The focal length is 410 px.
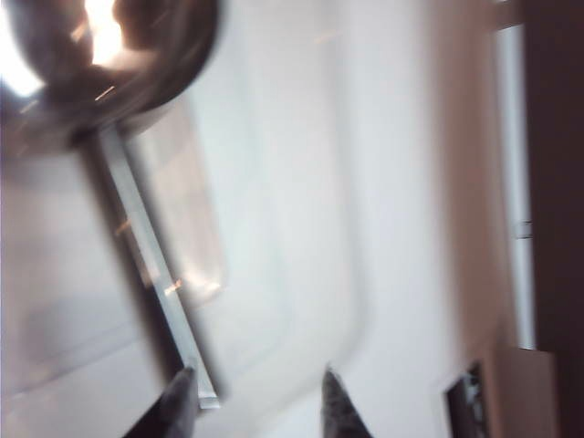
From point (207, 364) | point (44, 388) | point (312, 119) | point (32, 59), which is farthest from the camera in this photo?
point (312, 119)

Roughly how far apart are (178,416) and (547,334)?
0.437 meters

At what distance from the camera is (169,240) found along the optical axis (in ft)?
0.696

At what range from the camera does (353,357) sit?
0.301 metres

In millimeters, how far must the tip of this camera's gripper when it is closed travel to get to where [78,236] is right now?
129

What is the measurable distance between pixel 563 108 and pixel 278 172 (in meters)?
0.256

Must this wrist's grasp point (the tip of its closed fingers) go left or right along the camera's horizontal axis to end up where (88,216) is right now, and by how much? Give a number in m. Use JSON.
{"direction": "left", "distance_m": 0.085}

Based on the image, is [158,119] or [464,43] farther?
[464,43]

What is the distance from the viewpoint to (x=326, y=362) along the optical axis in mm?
285

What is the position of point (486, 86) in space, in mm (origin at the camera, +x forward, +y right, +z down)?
(364, 165, -115)

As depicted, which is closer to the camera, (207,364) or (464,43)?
(207,364)

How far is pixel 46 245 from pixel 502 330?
1.362ft

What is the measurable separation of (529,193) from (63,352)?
392 millimetres

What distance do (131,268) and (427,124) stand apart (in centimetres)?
23.9

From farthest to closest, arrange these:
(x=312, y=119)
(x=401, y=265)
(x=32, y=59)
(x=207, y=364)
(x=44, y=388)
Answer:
(x=401, y=265) → (x=312, y=119) → (x=207, y=364) → (x=44, y=388) → (x=32, y=59)

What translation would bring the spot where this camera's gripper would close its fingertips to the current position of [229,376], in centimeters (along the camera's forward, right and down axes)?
(14.5, -3.0, 5.5)

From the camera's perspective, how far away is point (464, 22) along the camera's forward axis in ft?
1.088

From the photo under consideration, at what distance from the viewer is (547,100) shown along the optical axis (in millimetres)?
350

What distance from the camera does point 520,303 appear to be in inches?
17.33

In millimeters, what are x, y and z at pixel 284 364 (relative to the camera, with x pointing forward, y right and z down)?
(264, -8, 93)

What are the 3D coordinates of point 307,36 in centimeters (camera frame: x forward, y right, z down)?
(24.6, 0.6, -10.7)

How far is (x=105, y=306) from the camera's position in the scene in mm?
196

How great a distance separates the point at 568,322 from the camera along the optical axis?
0.391m

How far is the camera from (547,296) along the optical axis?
40.2 cm

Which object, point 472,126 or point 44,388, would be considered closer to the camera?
point 44,388

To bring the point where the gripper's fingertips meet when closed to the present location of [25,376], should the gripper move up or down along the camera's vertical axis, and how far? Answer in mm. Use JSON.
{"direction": "down", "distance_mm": 31}

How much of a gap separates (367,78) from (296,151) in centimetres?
7.6
